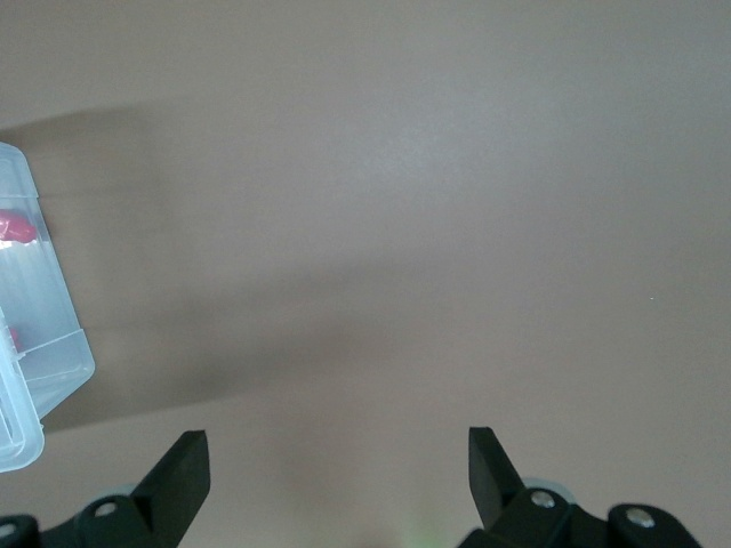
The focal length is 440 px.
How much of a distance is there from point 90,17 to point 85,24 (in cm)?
1.2

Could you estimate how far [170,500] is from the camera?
0.122 meters

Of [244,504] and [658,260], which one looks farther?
[244,504]

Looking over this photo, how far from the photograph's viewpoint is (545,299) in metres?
0.618

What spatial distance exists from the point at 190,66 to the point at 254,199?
18.8 centimetres

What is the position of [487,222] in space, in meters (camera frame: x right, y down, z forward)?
(0.162, -0.073, 0.602)

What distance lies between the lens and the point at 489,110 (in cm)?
57.8

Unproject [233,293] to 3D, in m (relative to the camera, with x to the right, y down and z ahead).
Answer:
(-0.190, 0.026, 0.622)

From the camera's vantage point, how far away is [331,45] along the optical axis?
1.861 ft

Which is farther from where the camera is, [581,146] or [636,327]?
[636,327]

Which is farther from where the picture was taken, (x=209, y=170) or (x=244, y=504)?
(x=244, y=504)

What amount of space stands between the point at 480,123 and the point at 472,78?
0.059 meters

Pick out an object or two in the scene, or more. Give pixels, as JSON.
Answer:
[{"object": "box", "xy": [34, 378]}]

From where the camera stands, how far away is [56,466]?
663mm

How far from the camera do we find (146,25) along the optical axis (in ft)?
1.850

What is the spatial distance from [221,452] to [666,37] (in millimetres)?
836

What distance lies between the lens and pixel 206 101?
22.84 inches

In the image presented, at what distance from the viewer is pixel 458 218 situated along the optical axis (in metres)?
0.601
